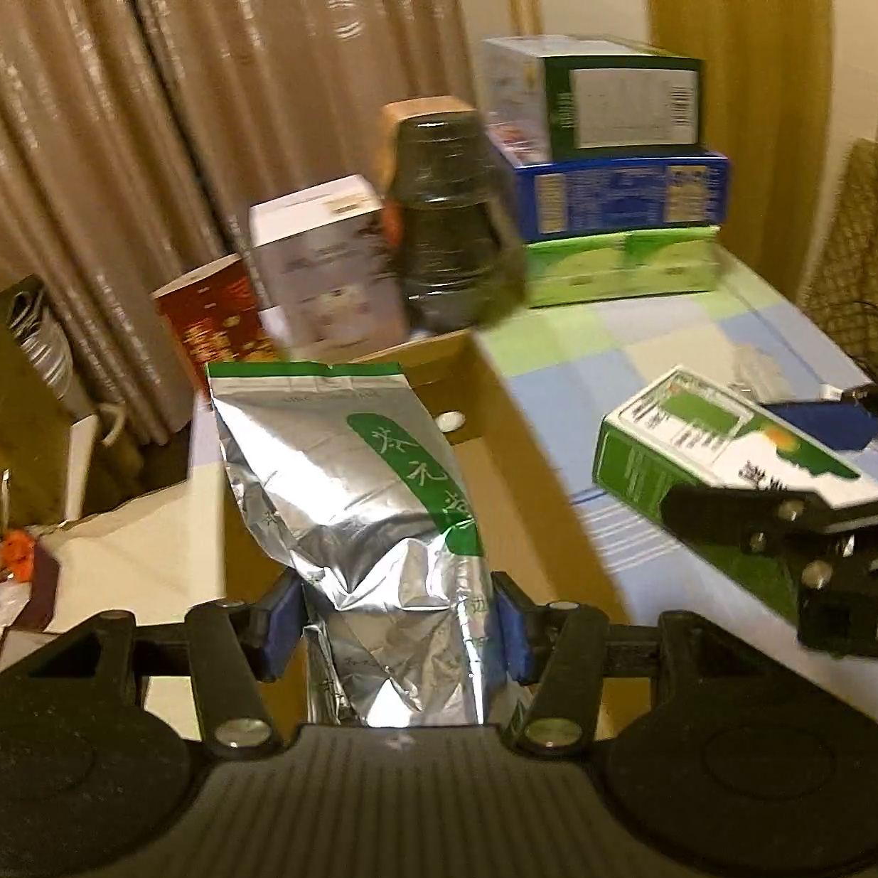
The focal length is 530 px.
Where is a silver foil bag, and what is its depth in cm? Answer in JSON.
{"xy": [348, 489], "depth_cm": 13.9}
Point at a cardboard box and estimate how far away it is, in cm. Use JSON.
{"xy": [581, 97], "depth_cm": 43.8}
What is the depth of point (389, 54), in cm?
111.2
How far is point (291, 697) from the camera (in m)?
0.33
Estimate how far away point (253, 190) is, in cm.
135.7
